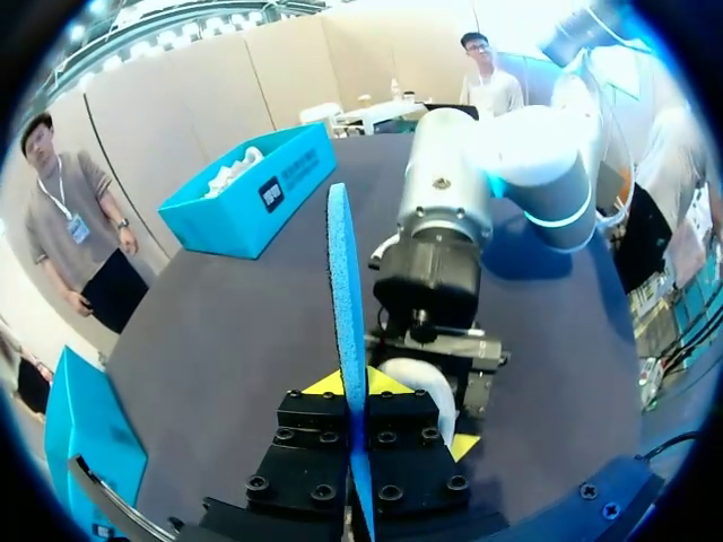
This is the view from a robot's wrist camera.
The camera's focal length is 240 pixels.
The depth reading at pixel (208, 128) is 135.1 centimetres.
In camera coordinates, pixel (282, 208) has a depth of 44.4 centimetres.
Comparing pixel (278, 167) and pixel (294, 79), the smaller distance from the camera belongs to pixel (278, 167).
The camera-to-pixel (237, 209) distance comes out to 34.3 centimetres.
